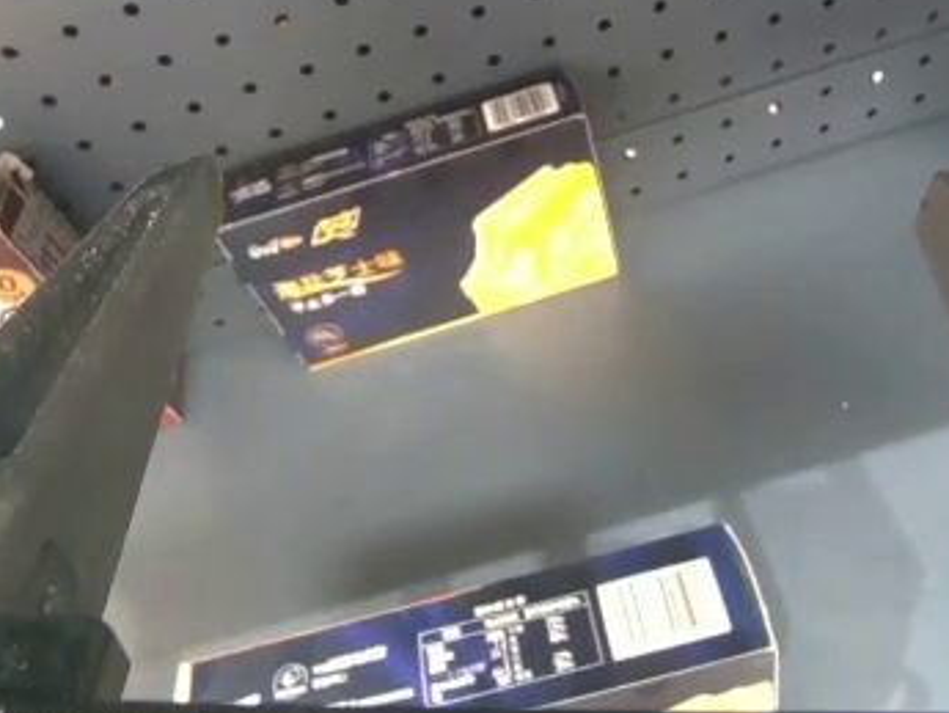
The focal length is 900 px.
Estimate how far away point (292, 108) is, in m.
0.386
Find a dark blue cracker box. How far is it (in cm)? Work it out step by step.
Location: (408, 227)
Endpoints: (240, 279), (594, 169)
Size in the image = sqrt((594 - 240)^2 + (279 - 169)^2) = 371 px
Actual size: about 16.3 cm
Depth = focal length * actual size / size in the image = 900 * 16.3 / 371 = 39.5 cm
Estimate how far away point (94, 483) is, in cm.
8.7
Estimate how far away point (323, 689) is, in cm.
24.7
